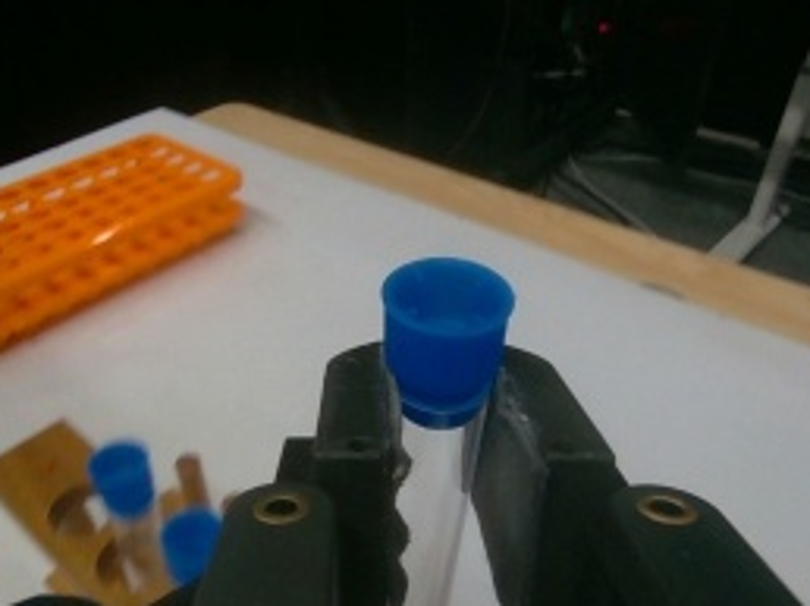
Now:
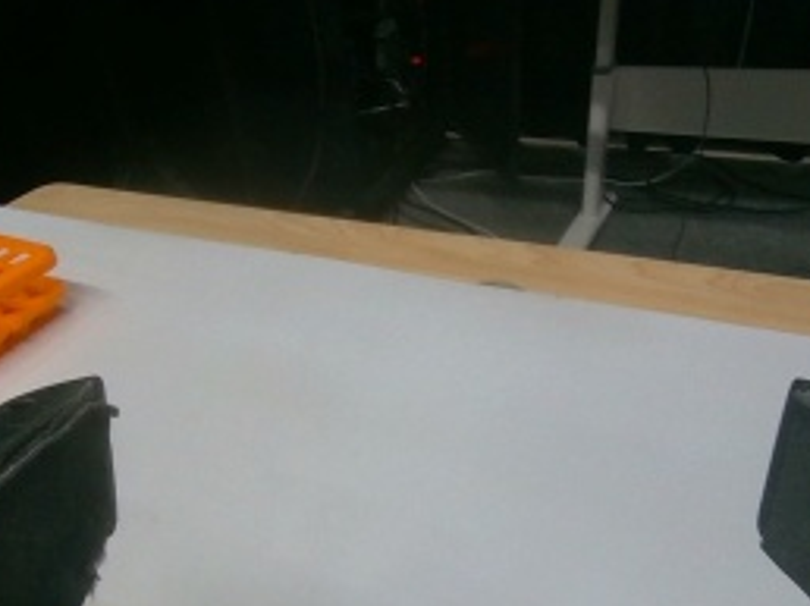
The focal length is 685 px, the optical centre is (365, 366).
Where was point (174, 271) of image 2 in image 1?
[343, 213]
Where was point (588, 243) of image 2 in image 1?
[744, 255]
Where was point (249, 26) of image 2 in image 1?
out of view
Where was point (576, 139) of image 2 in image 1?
[759, 140]
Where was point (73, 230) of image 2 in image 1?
[255, 155]
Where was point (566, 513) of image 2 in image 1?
hidden
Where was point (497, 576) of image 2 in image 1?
hidden
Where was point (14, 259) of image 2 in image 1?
[205, 175]
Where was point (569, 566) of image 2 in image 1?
hidden
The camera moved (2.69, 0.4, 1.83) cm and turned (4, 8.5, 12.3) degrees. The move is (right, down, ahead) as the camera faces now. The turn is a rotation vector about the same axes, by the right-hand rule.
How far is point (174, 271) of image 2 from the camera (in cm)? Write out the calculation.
Same point in image 1: (343, 213)
Lens distortion: small
With the camera's turn undone = (343, 213) rotated by (-4, -8.5, -12.3) degrees = (214, 279)
Shift in x = 214 - 174 = 40 px
Pixels from centre = 214 - 365 = -151 px
Depth = (focal length * move right - pixels from centre * move ahead) / shift = (685 * 2.69 - (-151) * 1.83) / 40 = (1842.65 - (-276.33)) / 40 = 2118.98 / 40 = 53.0 cm
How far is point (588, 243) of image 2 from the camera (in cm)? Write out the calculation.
Same point in image 1: (744, 255)
Lens distortion: small
With the camera's turn undone = (744, 255) rotated by (-4, -8.5, -12.3) degrees = (593, 247)
Shift in x = 593 - 588 = 5 px, too small to triangulate
Depth ~ 168.1 cm
